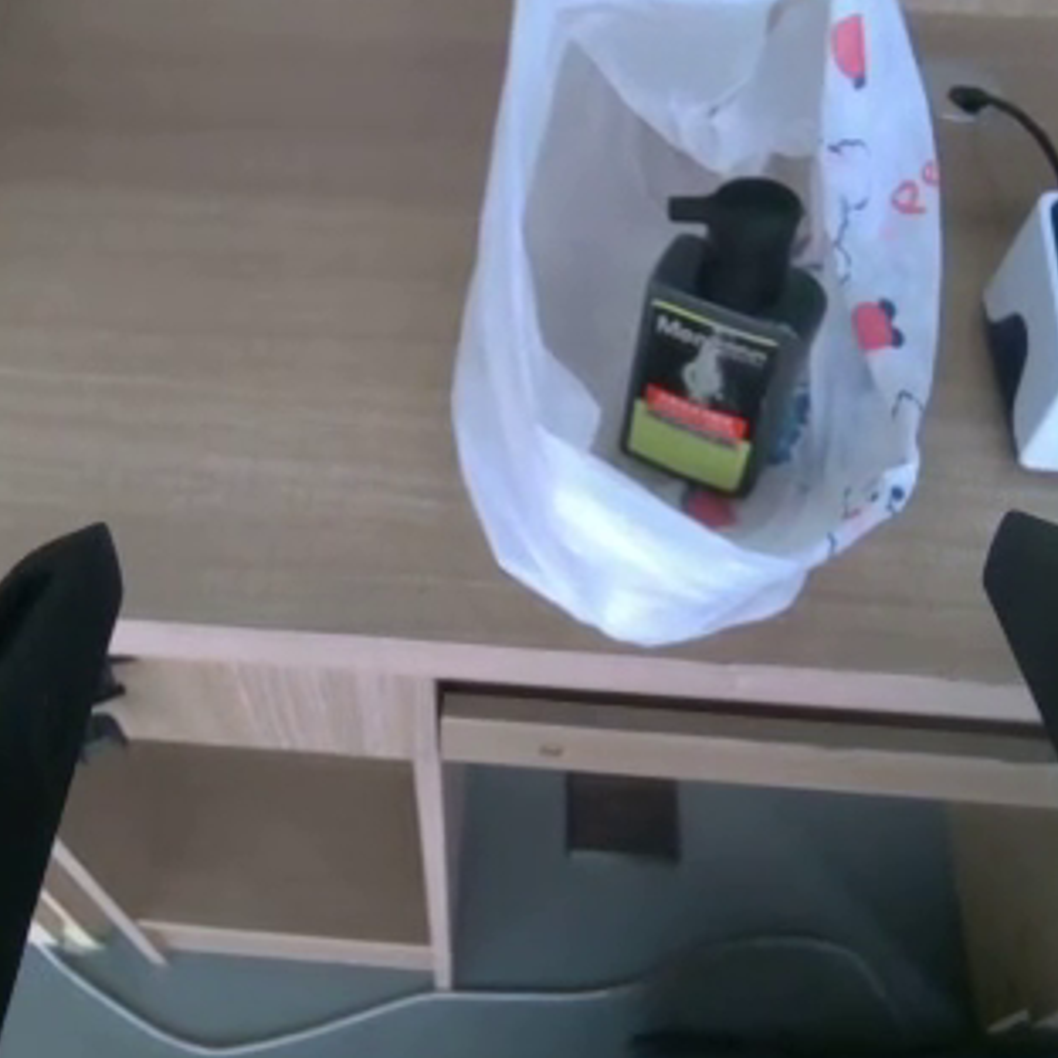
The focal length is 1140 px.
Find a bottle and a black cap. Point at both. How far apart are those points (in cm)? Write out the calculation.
Bottle: at (734, 303), depth ≈ 40.4 cm
Black cap: at (751, 215), depth ≈ 38.2 cm
Offset in the image plane ≈ 2.4 cm
Depth offset = 40.4 - 38.2 = 2.2 cm
Straight-line distance = √(offset in the image plane² + depth offset²) = √(2.4² + 2.2²) = 3.3 cm
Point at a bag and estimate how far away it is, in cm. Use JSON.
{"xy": [690, 83], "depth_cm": 56.4}
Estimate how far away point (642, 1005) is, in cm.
105.4
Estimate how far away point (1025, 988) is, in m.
0.956
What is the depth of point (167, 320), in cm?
54.1
